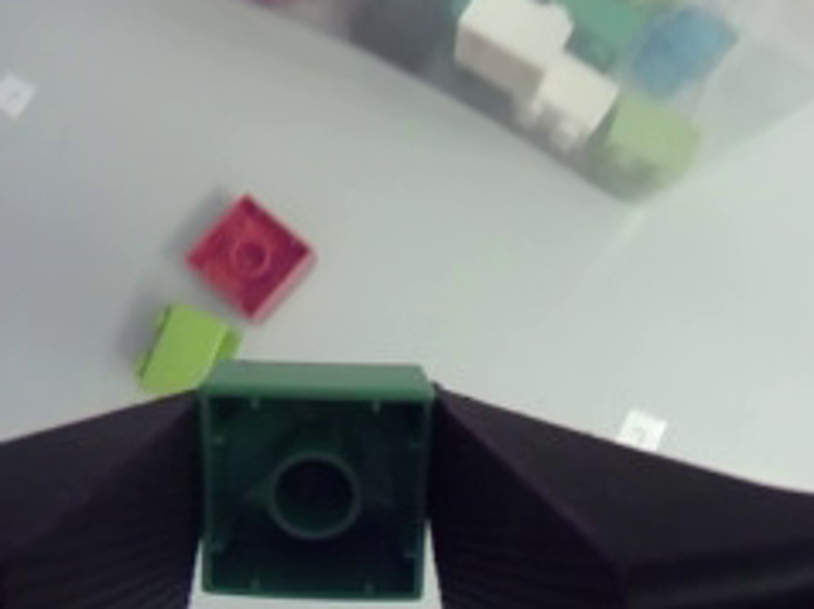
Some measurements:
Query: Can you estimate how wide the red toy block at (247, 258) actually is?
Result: About 3.3 cm.
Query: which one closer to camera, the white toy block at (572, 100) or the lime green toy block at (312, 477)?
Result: The lime green toy block, it seems.
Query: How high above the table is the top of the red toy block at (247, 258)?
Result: Its top is 2.1 cm up.
